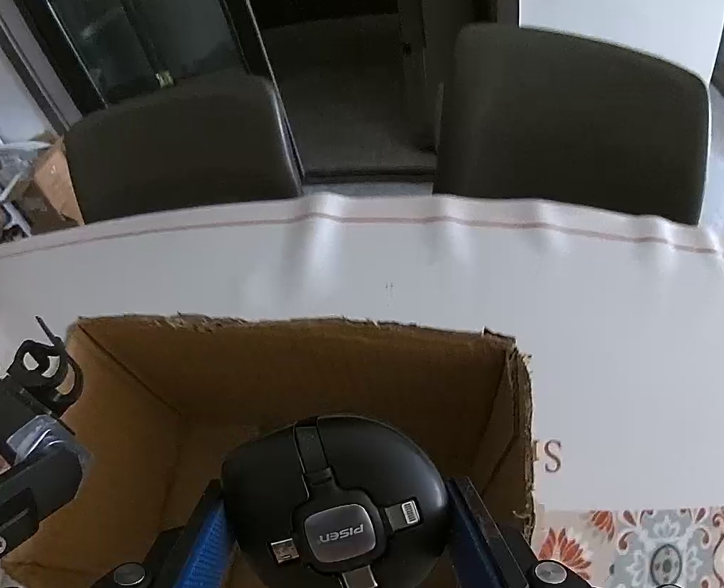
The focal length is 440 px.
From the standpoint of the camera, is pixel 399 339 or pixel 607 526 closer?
pixel 399 339

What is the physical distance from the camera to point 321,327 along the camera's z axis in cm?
18.4

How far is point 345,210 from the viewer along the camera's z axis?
448 mm

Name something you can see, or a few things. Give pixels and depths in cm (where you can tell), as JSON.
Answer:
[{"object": "round black PISEN cable hub", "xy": [335, 516]}, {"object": "box", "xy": [259, 397], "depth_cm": 25.4}]

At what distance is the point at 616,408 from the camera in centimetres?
29.0

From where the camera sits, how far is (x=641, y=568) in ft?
0.71

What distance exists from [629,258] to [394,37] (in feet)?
8.37

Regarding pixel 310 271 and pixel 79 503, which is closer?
pixel 79 503

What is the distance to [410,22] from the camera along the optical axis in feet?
4.00

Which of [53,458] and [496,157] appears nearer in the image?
[53,458]

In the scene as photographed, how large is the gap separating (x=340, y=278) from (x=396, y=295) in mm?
54

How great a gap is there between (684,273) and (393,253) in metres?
0.29

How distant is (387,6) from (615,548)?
3.15m

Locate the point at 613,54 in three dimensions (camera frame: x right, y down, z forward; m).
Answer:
(0.323, -0.327, 0.445)

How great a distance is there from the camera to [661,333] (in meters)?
0.32

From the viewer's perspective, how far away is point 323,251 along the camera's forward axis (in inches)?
16.46

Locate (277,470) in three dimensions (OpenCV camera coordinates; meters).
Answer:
(-0.020, 0.041, 0.095)

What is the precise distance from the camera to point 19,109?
1200 mm
